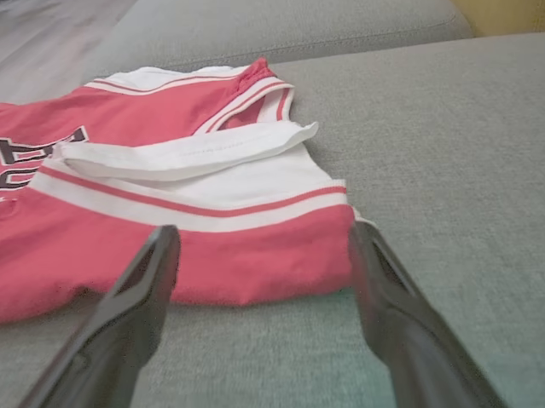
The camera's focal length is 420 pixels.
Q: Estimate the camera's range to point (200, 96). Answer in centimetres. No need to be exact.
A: 30 centimetres
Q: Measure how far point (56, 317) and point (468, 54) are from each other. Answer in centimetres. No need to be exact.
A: 34 centimetres
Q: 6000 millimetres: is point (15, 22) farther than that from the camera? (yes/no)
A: no
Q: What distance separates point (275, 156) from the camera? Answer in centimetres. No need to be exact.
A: 22 centimetres
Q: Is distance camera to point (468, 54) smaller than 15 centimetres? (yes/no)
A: no
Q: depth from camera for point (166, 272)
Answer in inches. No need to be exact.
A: 4 inches
